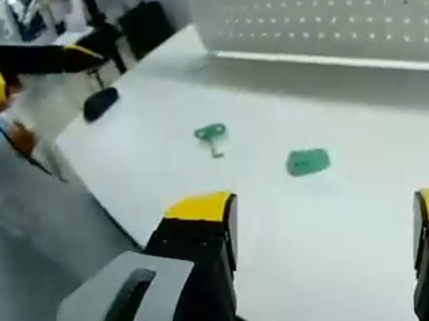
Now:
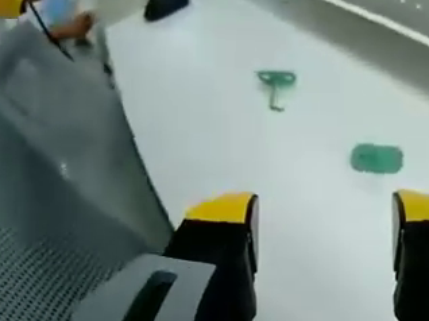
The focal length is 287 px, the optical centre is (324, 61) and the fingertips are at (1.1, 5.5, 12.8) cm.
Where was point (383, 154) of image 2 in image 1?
[313, 157]
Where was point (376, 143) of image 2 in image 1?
[304, 150]
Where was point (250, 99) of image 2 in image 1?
[195, 155]
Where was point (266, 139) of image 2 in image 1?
[218, 180]
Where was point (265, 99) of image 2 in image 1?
[207, 152]
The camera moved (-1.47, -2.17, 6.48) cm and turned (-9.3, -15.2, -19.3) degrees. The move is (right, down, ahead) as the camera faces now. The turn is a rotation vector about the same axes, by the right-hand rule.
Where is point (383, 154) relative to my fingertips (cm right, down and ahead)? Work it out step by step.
Match in image 1: (313, 157)
Lens distortion: small
Corrected for the turn = (313, 157) rotated by (9.3, 15.2, 19.3) degrees = (365, 113)
Disparity in y = 113 - 154 = -41 px
Pixels from centre = 113 - 61 = 52 px
Depth = (focal length · move down - pixels from centre · move ahead) / disparity = (287 · (-2.17) - 52 · 6.48) / (-41) = (-622.79 - 336.96) / (-41) = -959.75 / (-41) = 23.4 cm
Right of the camera ≈ 5.1 cm
Down from the camera ≈ 8.0 cm
Offset = (right, down, depth) - fingertips = (5.1, 8.0, 23.4) - (1.1, 5.5, 12.8) = (4.0, 2.5, 10.6) cm
Between the fingers? no
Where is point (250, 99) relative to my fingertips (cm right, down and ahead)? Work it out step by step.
Match in image 1: (195, 155)
Lens distortion: too large to triangulate
Depth by eye ≈ 30.4 cm
Right of the camera ≈ -8.2 cm
Down from the camera ≈ 4.2 cm
Offset = (right, down, depth) - fingertips = (-8.2, 4.2, 30.4) - (1.1, 5.5, 12.8) = (-9.3, -1.3, 17.6) cm
Between the fingers? no
